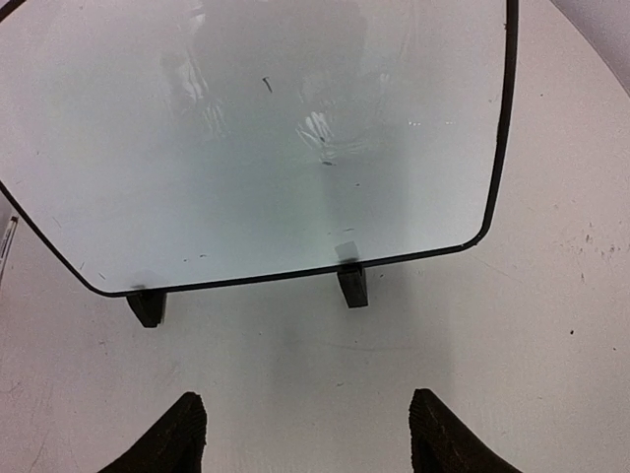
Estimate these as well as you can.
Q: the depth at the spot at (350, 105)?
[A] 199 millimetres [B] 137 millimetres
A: B
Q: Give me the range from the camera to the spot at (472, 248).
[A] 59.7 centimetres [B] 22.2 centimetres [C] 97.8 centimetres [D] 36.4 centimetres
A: B
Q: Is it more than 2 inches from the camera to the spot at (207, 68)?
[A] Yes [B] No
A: A
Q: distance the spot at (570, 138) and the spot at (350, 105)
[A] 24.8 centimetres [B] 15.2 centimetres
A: A
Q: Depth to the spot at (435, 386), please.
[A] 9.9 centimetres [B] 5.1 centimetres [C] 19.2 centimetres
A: C
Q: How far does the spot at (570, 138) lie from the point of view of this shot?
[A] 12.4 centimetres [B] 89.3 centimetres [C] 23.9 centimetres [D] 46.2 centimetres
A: C
